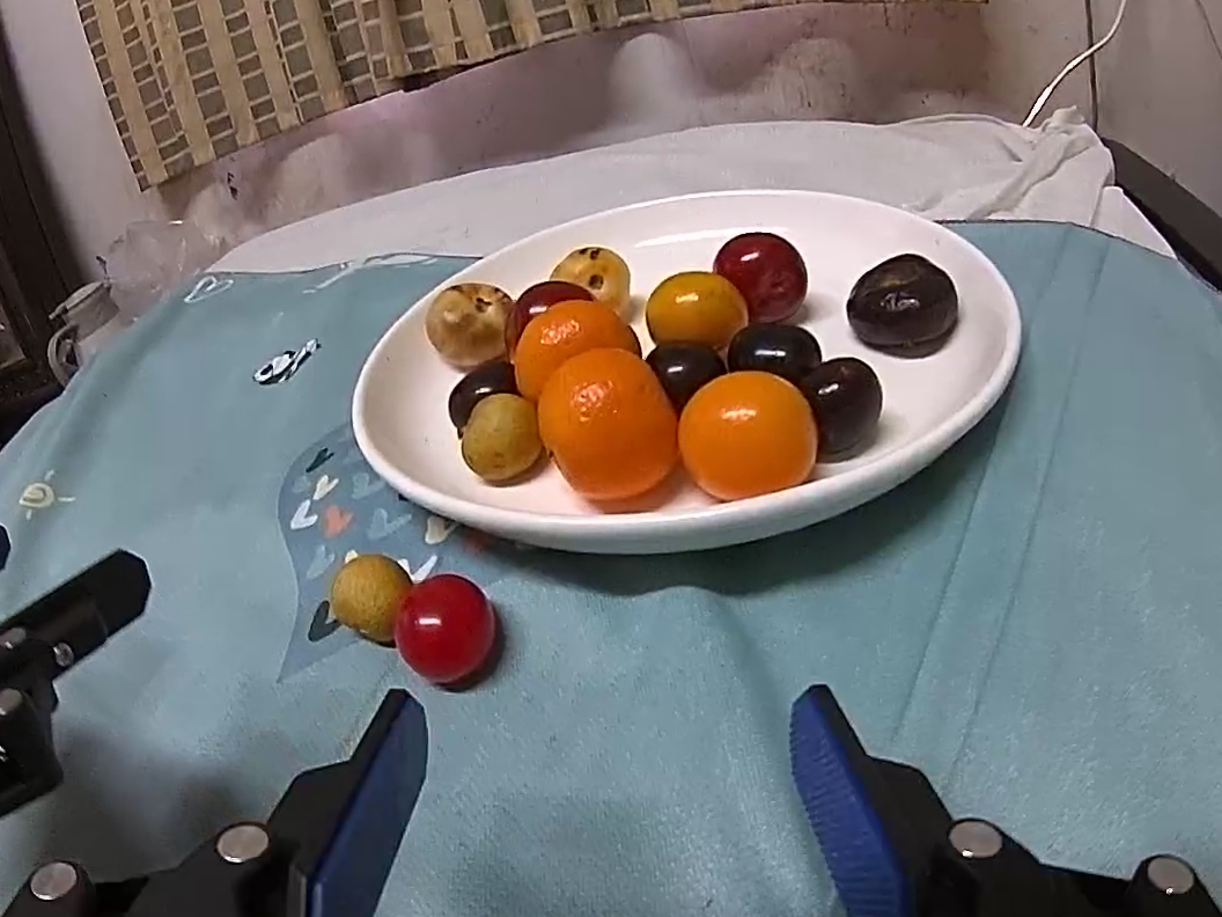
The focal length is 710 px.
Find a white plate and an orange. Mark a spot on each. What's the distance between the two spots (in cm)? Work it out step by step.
White plate: at (420, 378), depth ≈ 29.6 cm
Orange: at (606, 413), depth ≈ 19.8 cm
Gap across the image ≈ 8.7 cm
Depth gap = 29.6 − 19.8 = 9.8 cm
Distance = √(gap across the image² + depth gap²) = √(8.7² + 9.8²) = 13.1 cm
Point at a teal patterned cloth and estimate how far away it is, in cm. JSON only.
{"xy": [1204, 602], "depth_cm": 13.0}
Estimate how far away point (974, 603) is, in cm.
16.4
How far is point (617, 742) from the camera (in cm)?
16.8
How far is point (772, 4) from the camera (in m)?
0.754
